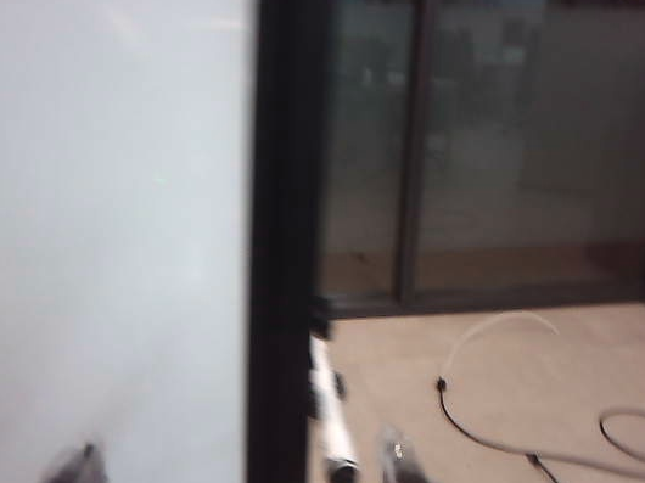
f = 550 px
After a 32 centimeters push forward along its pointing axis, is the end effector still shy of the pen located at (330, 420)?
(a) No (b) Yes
a

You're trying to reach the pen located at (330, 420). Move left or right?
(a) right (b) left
a

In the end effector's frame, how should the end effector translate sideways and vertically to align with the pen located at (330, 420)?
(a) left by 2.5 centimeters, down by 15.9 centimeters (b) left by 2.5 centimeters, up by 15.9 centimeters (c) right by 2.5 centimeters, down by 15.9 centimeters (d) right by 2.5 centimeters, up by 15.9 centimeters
c

